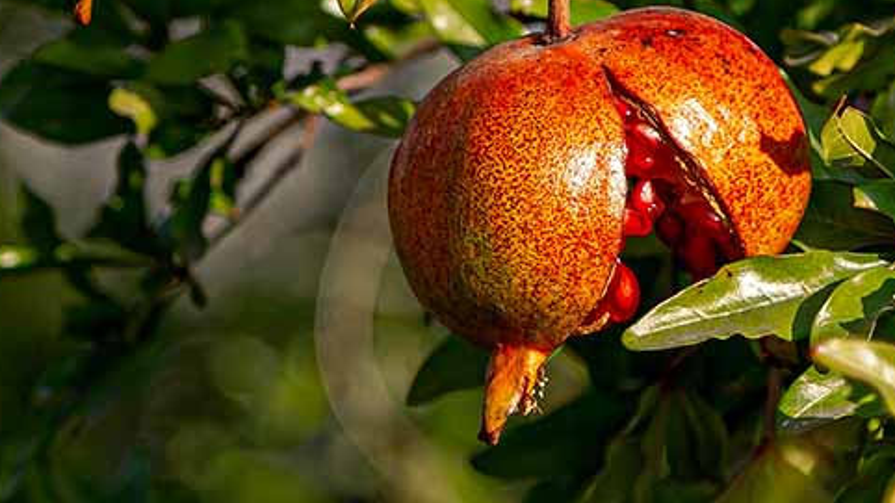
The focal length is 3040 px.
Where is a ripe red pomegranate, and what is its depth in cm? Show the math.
Location: (591, 179)
Opposite edges: (407, 281), (778, 77)
Apparent span = sqrt((778 - 407)**2 + (281 - 77)**2) = 423 px
True span ~ 8.8 cm
Distance = focal length * true span / apparent span = 3040 * 8.8 / 423 = 63.2 cm
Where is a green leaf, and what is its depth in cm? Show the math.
Location: (747, 299)
Opposite edges: (624, 338), (882, 258)
Apparent span = sqrt((882 - 624)**2 + (338 - 258)**2) = 270 px
True span ~ 5.7 cm
Distance = focal length * true span / apparent span = 3040 * 5.7 / 270 = 64.2 cm
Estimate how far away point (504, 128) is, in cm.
62.3
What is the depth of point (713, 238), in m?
0.656
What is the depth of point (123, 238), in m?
0.932
